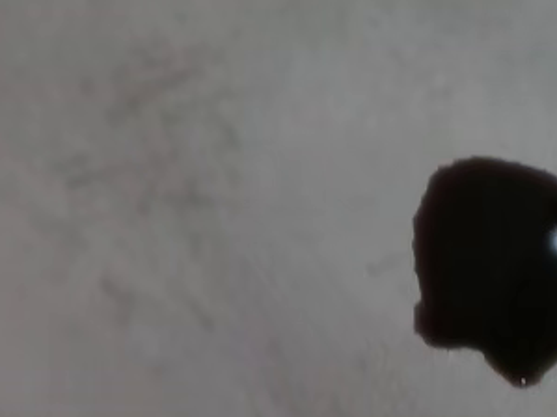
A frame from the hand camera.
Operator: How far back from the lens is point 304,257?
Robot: Roughly 0.256 metres from the viewpoint.
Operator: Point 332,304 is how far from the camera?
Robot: 0.251 metres, roughly.
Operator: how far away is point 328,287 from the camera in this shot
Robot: Its depth is about 0.253 metres.
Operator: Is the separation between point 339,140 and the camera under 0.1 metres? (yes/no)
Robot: no
